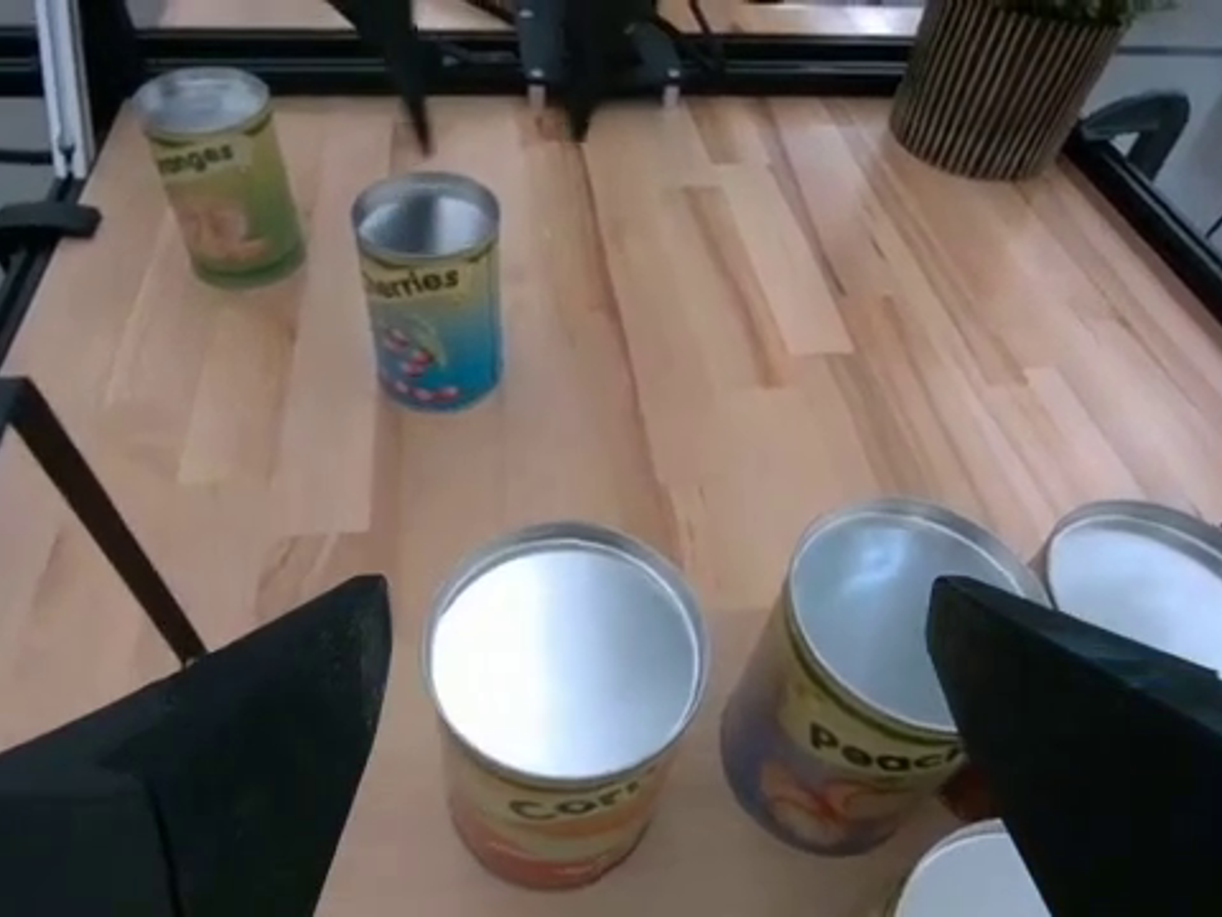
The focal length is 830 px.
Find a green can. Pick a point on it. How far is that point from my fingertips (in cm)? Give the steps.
Where the fingertips would meet: pixel (676, 605), depth ≈ 10.9 cm
Green can: pixel (202, 103), depth ≈ 42.7 cm
Ahead = object depth - fingertip depth = 42.7 - 10.9 = 31.8 cm
Right of the fingertips ≈ -21.5 cm
Down from the fingertips ≈ -20.6 cm
Straight-line distance = √(ahead² + right² + down²) = √(31.8² + (-21.5)² + (-20.6)²) = 43.6 cm
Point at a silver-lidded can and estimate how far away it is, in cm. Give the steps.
Pixel: (423, 215)
Edges: (423, 173), (432, 408)
Size in the image = √((432 - 423)² + (408 - 173)²) = 235 px
Real size ≈ 11.3 cm
Distance from the camera = focal length × real size / size in the image = 830 × 11.3 / 235 = 39.9 cm
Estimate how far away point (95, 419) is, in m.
0.412
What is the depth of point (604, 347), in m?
0.470
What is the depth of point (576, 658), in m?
0.196
